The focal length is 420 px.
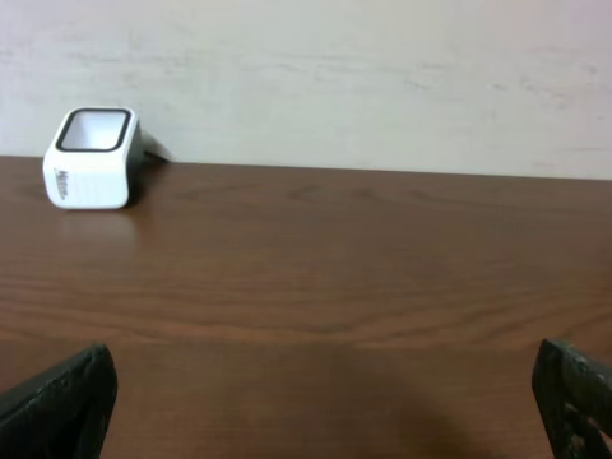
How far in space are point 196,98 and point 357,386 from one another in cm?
43.7

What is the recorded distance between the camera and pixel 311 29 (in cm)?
51.7

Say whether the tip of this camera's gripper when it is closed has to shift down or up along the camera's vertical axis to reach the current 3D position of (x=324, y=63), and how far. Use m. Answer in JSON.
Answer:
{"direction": "up", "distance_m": 0.252}

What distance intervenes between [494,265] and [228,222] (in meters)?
0.289

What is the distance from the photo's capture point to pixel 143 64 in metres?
0.540

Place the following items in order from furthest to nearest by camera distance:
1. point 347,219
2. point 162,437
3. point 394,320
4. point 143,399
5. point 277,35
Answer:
point 277,35
point 347,219
point 394,320
point 143,399
point 162,437

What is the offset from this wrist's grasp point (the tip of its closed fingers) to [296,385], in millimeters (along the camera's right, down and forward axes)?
(-9, 74, 194)

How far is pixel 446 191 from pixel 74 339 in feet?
1.529

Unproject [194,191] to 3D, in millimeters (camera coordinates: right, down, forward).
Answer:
(-142, -48, 531)

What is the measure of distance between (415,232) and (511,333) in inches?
6.34

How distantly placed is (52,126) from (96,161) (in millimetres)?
194

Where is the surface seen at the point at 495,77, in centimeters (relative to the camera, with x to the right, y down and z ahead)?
(25.4, -20.5, 54.4)

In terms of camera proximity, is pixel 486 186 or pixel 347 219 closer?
pixel 347 219

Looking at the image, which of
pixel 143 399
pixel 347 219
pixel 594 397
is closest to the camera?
pixel 594 397

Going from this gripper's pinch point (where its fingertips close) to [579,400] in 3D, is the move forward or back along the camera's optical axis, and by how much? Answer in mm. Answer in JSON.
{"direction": "back", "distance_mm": 20}

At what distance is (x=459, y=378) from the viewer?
29.8cm

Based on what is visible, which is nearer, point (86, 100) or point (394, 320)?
point (394, 320)

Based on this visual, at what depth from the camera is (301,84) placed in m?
0.552

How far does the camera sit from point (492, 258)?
0.433m

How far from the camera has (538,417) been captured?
0.273 meters

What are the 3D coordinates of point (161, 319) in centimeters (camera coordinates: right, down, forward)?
(-11.6, 7.3, 33.7)

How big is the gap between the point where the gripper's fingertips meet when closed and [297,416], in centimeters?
19.4

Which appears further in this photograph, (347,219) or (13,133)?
(13,133)

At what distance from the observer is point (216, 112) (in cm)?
57.3

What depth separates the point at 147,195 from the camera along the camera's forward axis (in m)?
0.516

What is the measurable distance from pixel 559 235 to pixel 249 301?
372mm

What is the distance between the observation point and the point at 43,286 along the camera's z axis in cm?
36.6
